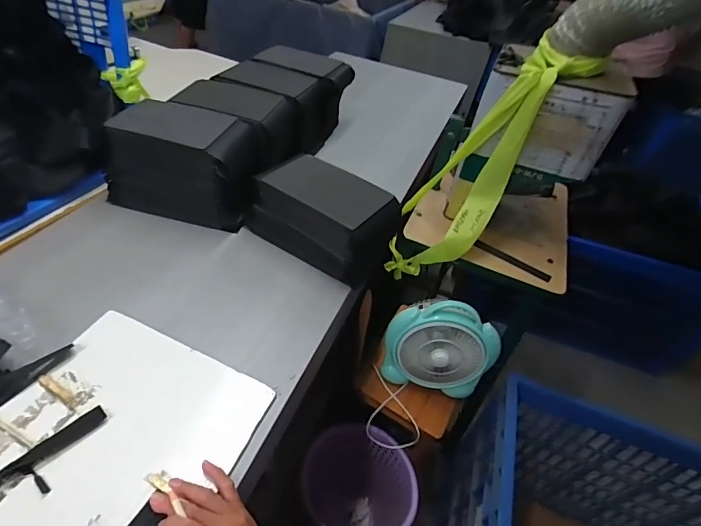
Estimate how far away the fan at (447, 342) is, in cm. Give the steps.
Edges: (384, 347), (501, 347)
Actual size ≈ 26.8 cm
Apparent size = 501 - 384 = 117 px
Focal length ≈ 400 px
Distance from the camera = focal length · actual size / apparent size = 400 · 26.8 / 117 = 91.6 cm
